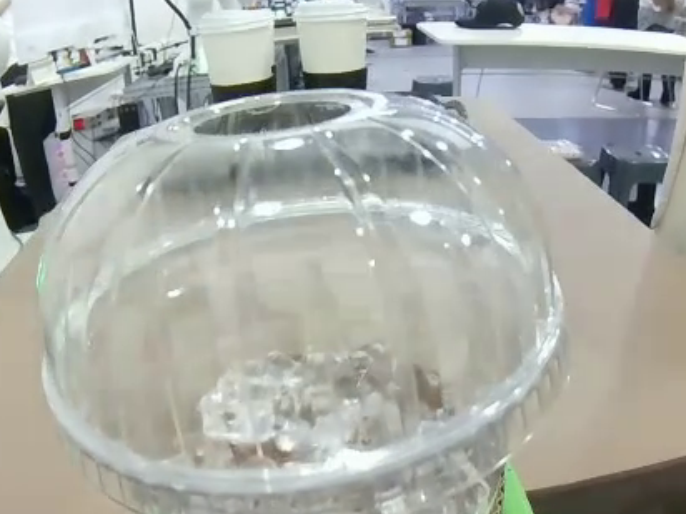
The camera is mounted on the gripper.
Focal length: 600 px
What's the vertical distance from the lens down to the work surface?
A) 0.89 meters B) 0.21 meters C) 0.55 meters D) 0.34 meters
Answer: B)
